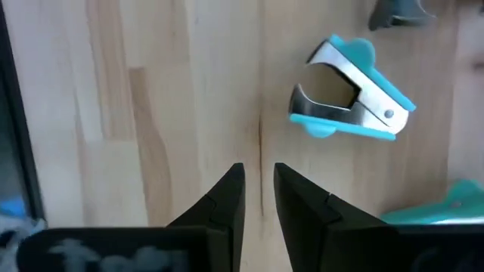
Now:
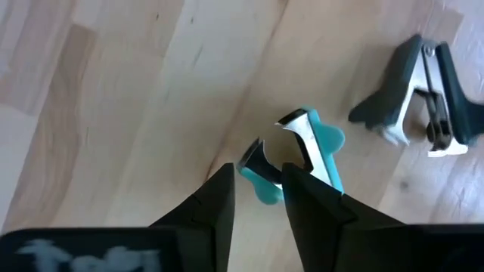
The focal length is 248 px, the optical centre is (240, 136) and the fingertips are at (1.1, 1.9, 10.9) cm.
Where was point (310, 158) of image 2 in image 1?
[352, 80]
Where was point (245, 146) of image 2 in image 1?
[287, 98]
